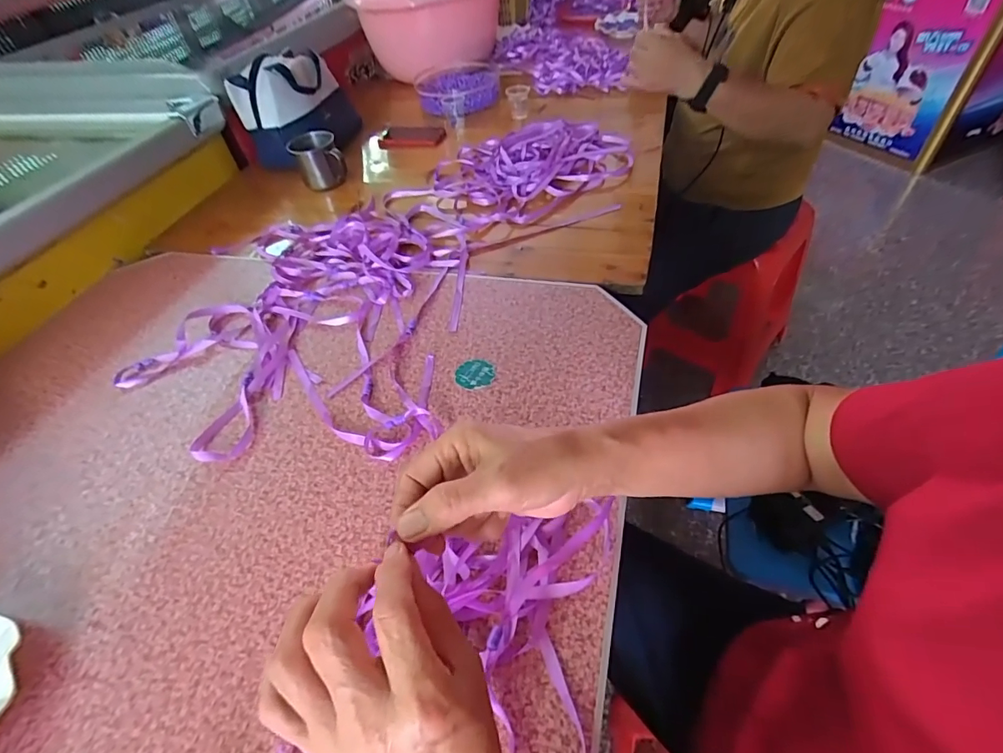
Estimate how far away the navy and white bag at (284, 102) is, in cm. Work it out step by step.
Opposite edges: (248, 64), (296, 166)
Real span ≈ 23.2 cm
Span in the image = √((296 − 248)² + (166 − 64)²) = 113 px
Focal length ≈ 470 px
Distance = focal length × real span ÷ span in the image = 470 × 23.2 ÷ 113 = 96.5 cm
